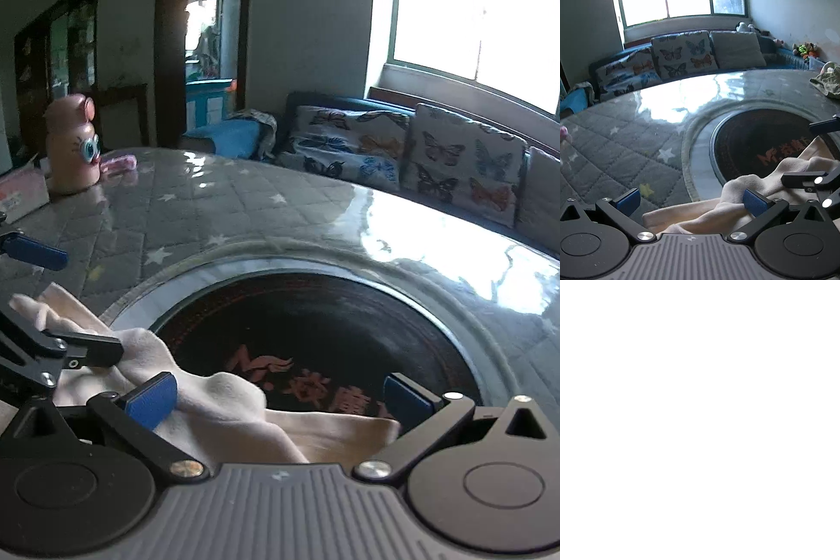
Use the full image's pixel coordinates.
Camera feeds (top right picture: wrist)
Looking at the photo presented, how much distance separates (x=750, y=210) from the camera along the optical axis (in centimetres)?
11.9

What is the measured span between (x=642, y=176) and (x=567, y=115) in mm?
1158

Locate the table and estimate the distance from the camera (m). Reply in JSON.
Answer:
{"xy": [604, 137], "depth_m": 0.263}

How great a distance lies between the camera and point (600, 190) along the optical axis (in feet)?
0.576

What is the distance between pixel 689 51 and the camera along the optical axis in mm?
1452

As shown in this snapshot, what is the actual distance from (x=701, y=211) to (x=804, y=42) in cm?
220.2

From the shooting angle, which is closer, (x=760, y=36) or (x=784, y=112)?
(x=784, y=112)

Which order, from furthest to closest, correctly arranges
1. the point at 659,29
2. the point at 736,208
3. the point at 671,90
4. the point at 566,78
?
the point at 659,29
the point at 566,78
the point at 671,90
the point at 736,208

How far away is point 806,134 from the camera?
0.781 feet

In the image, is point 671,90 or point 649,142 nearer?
point 649,142

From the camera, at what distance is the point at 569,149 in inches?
9.82

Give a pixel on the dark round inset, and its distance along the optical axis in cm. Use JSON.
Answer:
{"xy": [755, 140], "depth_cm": 23.5}

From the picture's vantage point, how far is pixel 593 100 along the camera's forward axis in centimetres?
121.6

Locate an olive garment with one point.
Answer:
(837, 84)

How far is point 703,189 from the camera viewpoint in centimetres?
17.5

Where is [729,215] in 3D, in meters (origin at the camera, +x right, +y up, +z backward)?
(0.027, -0.066, -0.127)

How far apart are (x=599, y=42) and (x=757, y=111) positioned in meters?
1.851

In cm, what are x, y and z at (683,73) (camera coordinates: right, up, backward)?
(-15.7, 67.6, -150.4)

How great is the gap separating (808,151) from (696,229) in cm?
17.9

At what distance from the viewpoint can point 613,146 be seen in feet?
0.789
